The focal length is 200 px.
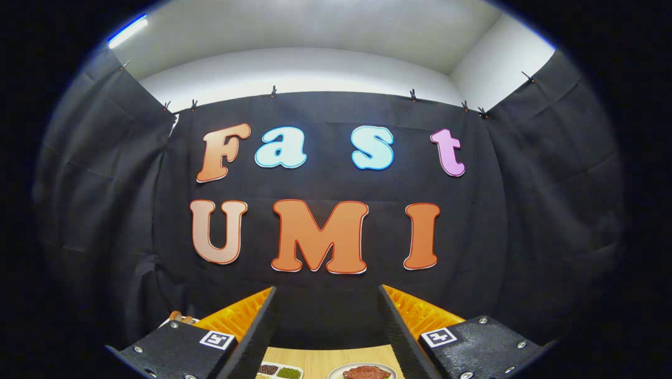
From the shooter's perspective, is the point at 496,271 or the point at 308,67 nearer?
the point at 496,271

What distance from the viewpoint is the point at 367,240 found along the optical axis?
2.419 feet

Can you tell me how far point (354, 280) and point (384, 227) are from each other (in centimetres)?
26.1

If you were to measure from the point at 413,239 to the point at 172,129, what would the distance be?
1414mm

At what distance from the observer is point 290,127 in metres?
0.873

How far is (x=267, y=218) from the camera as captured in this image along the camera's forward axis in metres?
0.755

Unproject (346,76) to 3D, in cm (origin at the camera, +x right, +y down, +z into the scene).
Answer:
(7.8, -86.1, 116.0)

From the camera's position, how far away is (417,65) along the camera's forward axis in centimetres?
130.8

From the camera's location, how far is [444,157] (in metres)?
0.831

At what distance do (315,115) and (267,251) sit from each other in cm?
71.4

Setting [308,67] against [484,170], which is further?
[308,67]

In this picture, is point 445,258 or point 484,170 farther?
point 484,170

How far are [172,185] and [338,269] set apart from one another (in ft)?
2.998

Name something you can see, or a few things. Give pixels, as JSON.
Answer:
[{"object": "white divided tray", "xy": [277, 374]}]

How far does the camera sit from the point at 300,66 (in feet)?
3.783

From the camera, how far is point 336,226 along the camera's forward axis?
2.456ft

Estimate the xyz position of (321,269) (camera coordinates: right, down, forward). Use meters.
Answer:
(-0.054, 0.340, 0.708)

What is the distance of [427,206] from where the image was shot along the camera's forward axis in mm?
774
